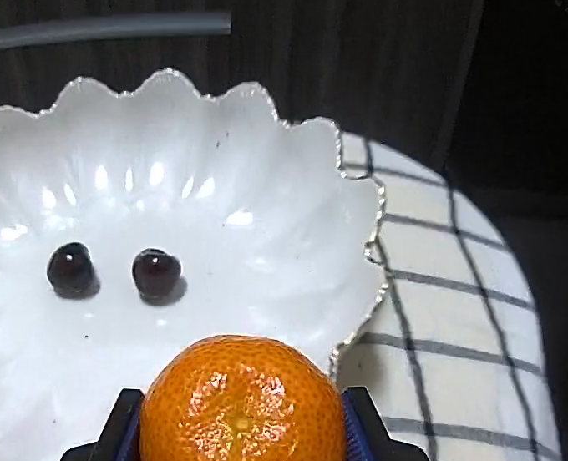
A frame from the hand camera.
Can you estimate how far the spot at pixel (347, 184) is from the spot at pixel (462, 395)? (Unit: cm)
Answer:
13.1 centimetres
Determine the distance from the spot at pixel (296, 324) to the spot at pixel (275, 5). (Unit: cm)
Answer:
64.1 centimetres
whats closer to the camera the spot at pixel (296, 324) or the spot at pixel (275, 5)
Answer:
the spot at pixel (296, 324)
